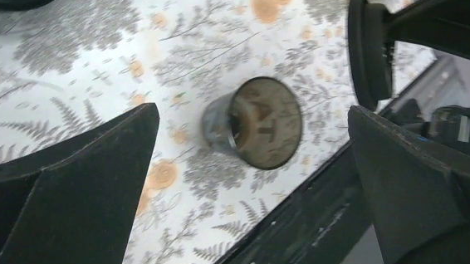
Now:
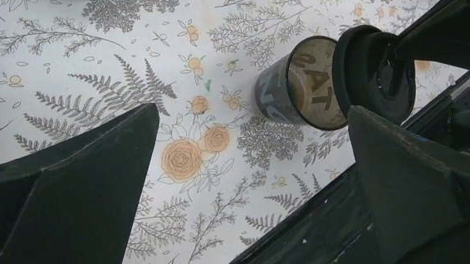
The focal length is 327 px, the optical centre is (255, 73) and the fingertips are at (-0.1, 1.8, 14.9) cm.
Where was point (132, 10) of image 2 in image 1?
[69, 49]
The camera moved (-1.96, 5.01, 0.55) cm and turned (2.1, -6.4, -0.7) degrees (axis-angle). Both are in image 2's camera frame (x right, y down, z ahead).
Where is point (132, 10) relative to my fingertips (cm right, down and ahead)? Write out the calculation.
In image 1: (69, 49)
Lens distortion: small
With the camera's turn undone = (69, 49) rotated by (-2.1, 6.4, 0.7) degrees = (115, 60)
Shift in y = 60 − 10 = 50 px
Pixels from centre = 60 − 73 = -13 px
Depth = (focal length × move down − pixels from centre × move ahead) ÷ shift = (327 × 5.01 − (-13) × 0.55) ÷ 50 = (1638.27 − (-7.15)) ÷ 50 = 1645.42 ÷ 50 = 32.9 cm
Right of the camera = (x − centre x) × depth ÷ focal length = (132 − 255) × 32.9 ÷ 327 = -12.4 cm
Down from the camera = (y − centre y) × depth ÷ focal length = (10 − 73) × 32.9 ÷ 327 = -6.3 cm
From the fingertips = (right, down, depth) − fingertips = (-12.4, -6.3, 32.9) − (-0.1, 1.8, 14.9) = (-12.3, -8.1, 18.0) cm
Between the fingers? no
